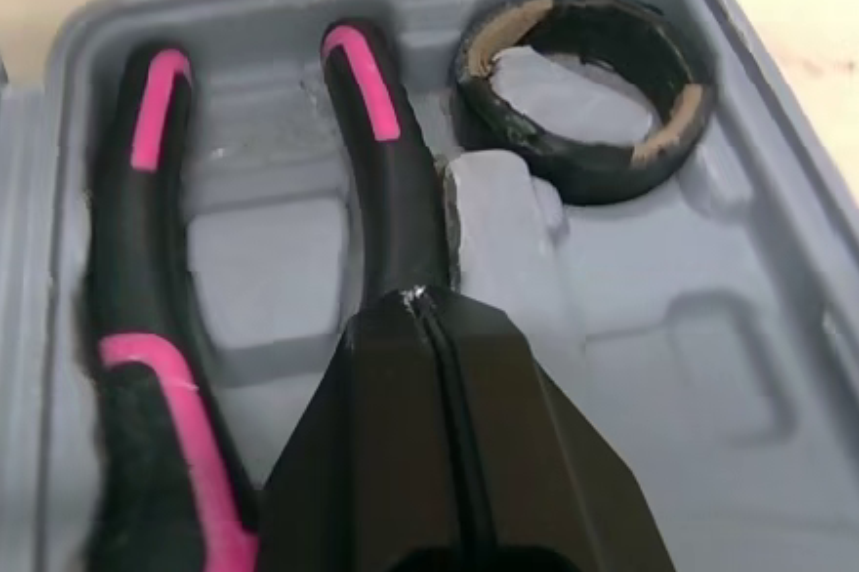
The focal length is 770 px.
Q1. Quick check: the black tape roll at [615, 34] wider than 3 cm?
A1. yes

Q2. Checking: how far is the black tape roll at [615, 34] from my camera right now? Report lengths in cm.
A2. about 14 cm

